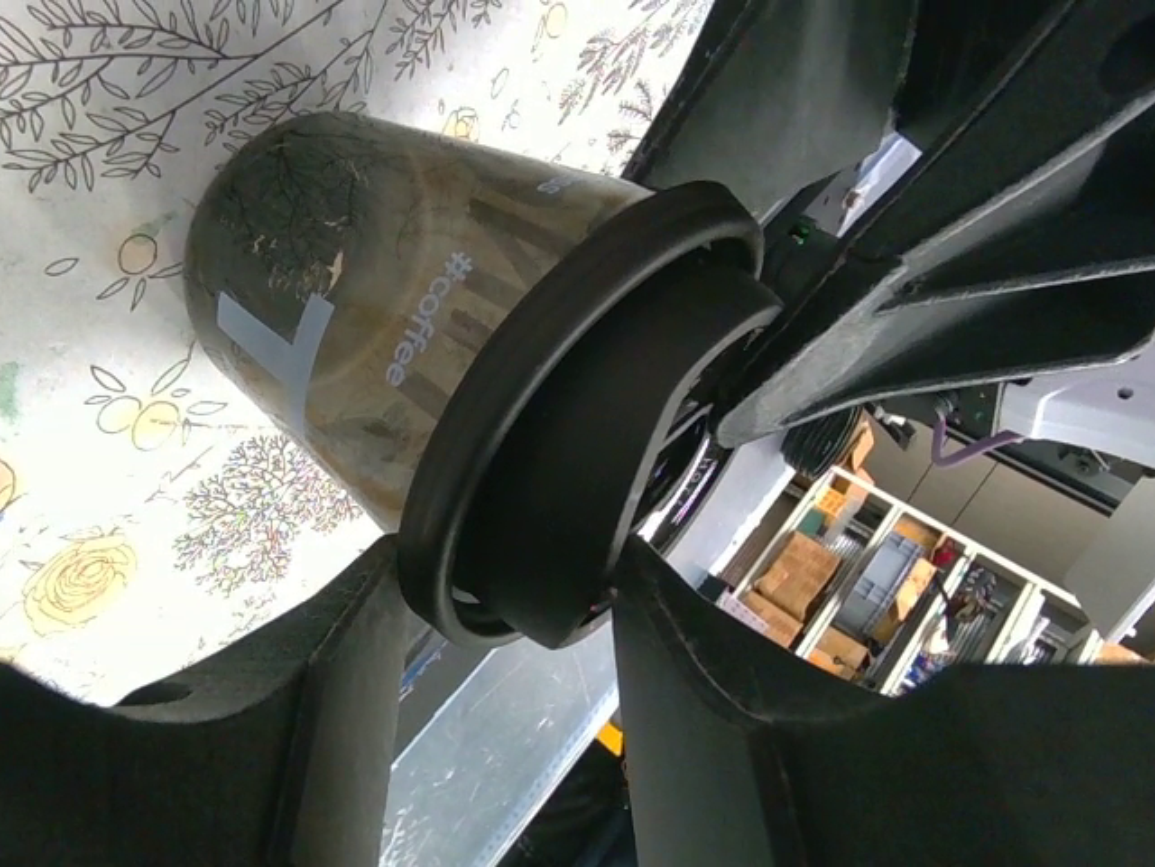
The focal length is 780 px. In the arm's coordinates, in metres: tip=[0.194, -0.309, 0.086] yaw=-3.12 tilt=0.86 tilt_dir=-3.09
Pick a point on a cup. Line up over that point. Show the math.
Cup: at (351, 307)
Spot straight below the gripper: (242, 344)
Gap right in the picture ~ -0.006 m (measured parallel to the ground, though from here the point appears right of the landing spot)
Gap up in the picture ~ 0.045 m
Picture right, in the arm's axes = (cos(yaw), sin(yaw)) = (cos(-3.12), sin(-3.12)) = (-1.000, -0.022)
Picture up, in the arm's axes = (-sin(yaw), cos(yaw)) = (0.022, -1.000)
Move = gap right * picture right + gap up * picture up = -0.006 * (-1.000, -0.022) + 0.045 * (0.022, -1.000) = (0.007, -0.045) m
Target = tip + move = (0.194, -0.309) + (0.007, -0.045) = (0.201, -0.354) m
Length of the move = sqrt(0.007**2 + (-0.045)**2) = 0.046 m
Lined up already (within 0.02 m)? 0.046 >= 0.02, so no
